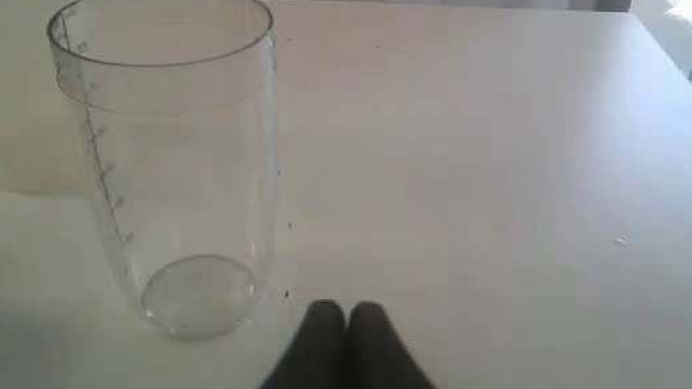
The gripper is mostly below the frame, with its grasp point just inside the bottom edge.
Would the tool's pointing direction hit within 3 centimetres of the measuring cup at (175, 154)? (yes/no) No.
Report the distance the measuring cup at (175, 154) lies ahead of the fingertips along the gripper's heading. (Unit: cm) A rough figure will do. 15 centimetres.
